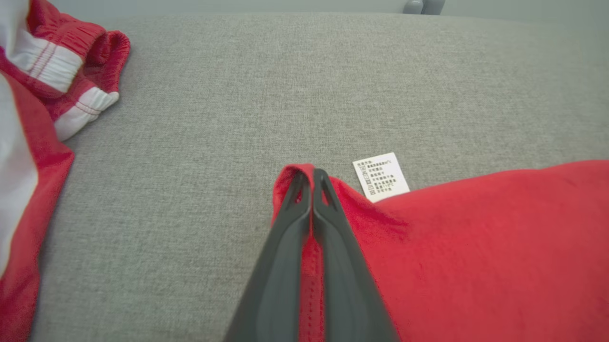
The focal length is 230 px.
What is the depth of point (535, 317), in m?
0.097
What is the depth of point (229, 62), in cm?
18.1
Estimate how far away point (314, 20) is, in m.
0.214
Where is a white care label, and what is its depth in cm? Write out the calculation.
Position in the image: (381, 177)
Endpoints: (373, 157), (389, 196)
Size in pixels = √((389 − 373)² + (196 − 157)²) = 42 px
True size ≈ 2.4 cm
Distance from the camera = focal length × true size / size in pixels = 230 × 2.4 / 42 = 13.1 cm
